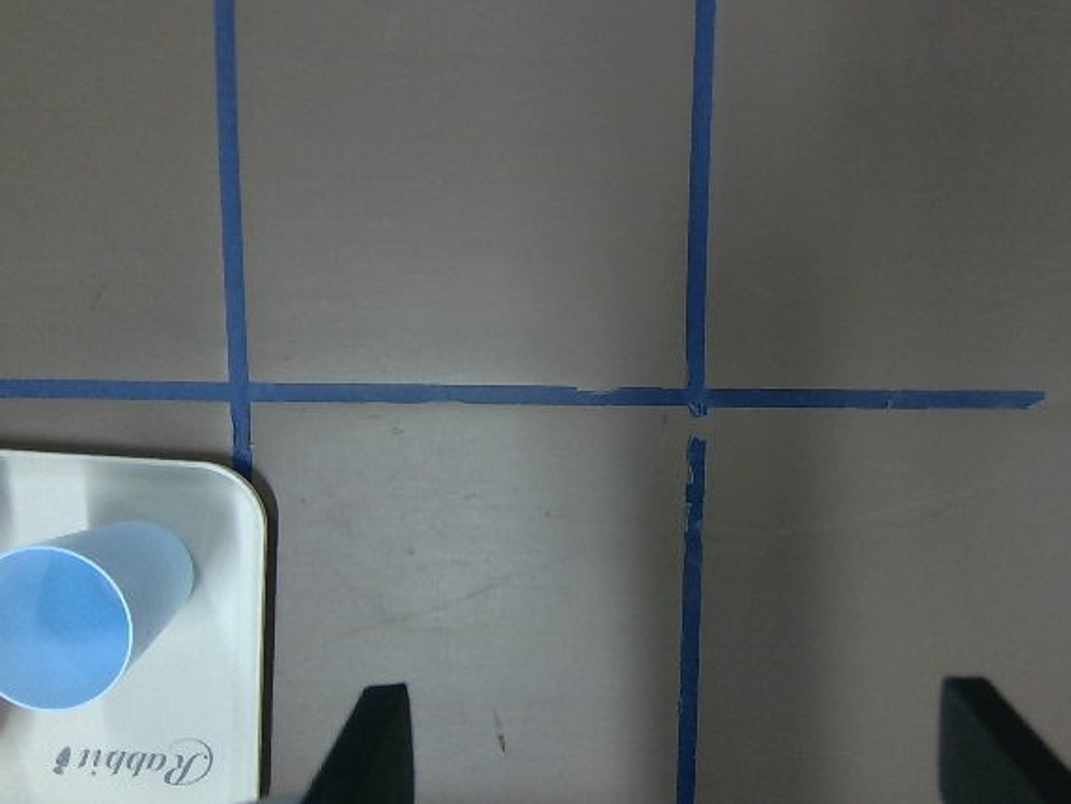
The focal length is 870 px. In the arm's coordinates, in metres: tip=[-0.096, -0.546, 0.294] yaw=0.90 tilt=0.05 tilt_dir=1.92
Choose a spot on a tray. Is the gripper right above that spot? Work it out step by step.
Tray: pixel (156, 758)
Spot straight below the gripper: (618, 454)
Gap right in the picture ~ -0.259 m
Gap up in the picture ~ -0.163 m
Picture right, in the arm's axes = (cos(yaw), sin(yaw)) = (cos(0.90), sin(0.90)) = (0.622, 0.783)
Picture up, in the arm's axes = (-sin(yaw), cos(yaw)) = (-0.783, 0.622)
Move = gap right * picture right + gap up * picture up = -0.259 * (0.622, 0.783) + (-0.163) * (-0.783, 0.622) = (-0.033, -0.304) m
New position = tip + move = (-0.096, -0.546) + (-0.033, -0.304) = (-0.129, -0.850) m
Length of the move = sqrt((-0.033)**2 + (-0.304)**2) = 0.306 m
Lined up (within 0.02 m)? 0.306 >= 0.02, so no
